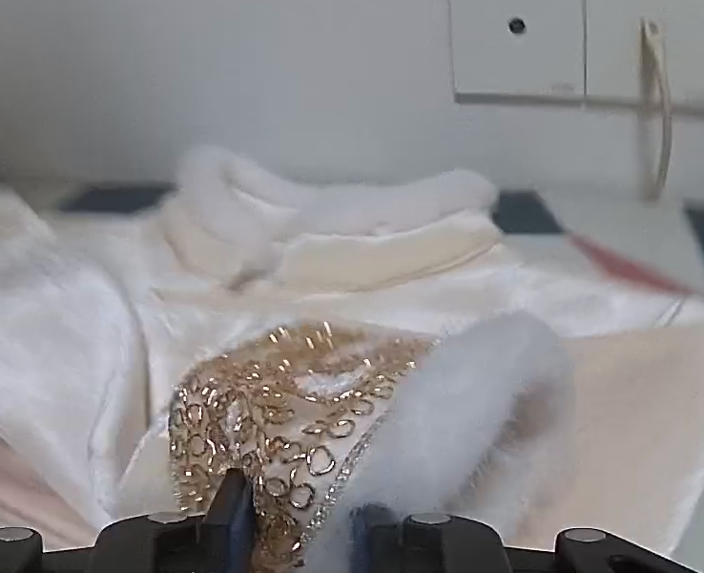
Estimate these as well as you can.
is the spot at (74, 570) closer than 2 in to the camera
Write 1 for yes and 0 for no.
0

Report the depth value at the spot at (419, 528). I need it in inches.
3.9

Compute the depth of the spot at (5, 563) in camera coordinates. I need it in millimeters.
76

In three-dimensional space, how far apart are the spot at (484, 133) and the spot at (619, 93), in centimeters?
9.2

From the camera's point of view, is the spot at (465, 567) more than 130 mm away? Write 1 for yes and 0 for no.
0

